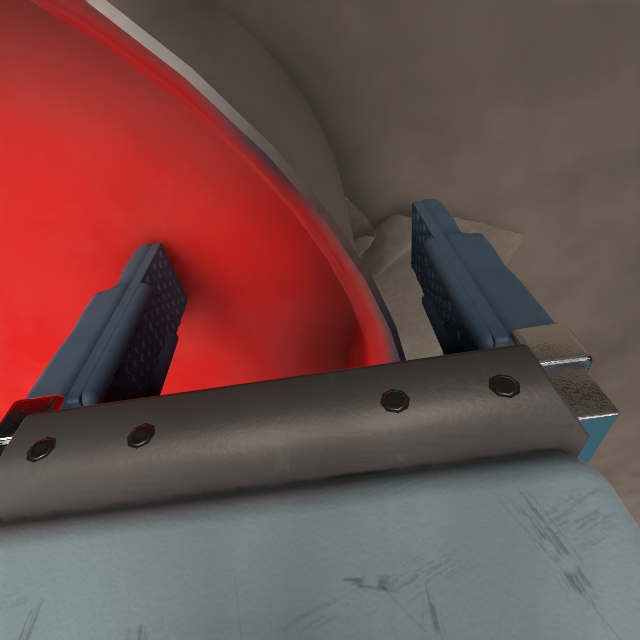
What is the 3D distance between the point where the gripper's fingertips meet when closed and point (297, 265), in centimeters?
0.6

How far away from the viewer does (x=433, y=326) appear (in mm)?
123

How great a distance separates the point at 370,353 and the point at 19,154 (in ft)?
0.429

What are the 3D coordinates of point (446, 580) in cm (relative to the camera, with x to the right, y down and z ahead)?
(1.4, 2.9, 4.2)

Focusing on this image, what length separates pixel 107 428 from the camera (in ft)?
0.218

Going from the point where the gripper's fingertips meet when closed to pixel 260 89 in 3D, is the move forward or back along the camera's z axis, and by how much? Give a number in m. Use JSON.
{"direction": "back", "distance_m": 0.039}

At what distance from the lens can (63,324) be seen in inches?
6.68

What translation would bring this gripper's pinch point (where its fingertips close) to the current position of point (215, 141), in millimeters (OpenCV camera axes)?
(-23, -32, -27)

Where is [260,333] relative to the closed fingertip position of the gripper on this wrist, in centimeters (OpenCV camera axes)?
(-1.7, 3.3, 2.6)

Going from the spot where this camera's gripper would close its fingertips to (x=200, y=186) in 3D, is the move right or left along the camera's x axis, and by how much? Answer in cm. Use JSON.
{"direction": "left", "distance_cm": 3.1}

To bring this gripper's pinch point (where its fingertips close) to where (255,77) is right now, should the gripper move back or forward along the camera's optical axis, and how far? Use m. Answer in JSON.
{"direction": "back", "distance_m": 0.034}

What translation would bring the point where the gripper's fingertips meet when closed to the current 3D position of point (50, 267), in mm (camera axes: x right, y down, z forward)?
(-96, 5, 0)

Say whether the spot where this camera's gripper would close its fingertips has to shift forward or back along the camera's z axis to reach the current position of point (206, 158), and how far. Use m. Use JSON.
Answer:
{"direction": "back", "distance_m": 0.024}

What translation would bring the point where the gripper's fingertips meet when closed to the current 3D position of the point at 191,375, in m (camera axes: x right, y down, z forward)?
(-0.055, 0.055, 0.043)

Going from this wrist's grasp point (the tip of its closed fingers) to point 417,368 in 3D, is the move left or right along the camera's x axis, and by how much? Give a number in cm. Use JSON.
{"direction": "right", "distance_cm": 2.8}

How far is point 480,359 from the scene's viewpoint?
0.066 meters

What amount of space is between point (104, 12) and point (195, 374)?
0.164 m

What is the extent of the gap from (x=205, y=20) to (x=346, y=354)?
13.9 centimetres

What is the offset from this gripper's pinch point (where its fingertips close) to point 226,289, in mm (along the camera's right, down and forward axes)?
(-29, 13, 10)

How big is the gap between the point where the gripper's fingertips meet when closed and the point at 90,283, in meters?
0.085
